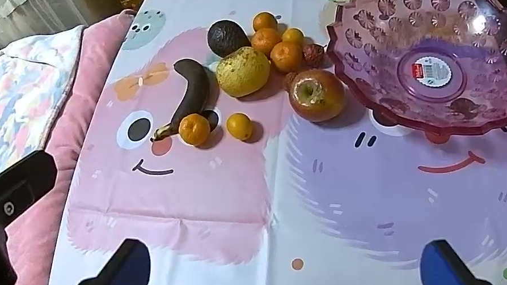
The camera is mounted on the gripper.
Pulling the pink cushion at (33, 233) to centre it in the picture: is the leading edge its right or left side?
right
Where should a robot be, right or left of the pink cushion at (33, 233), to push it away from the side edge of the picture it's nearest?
left
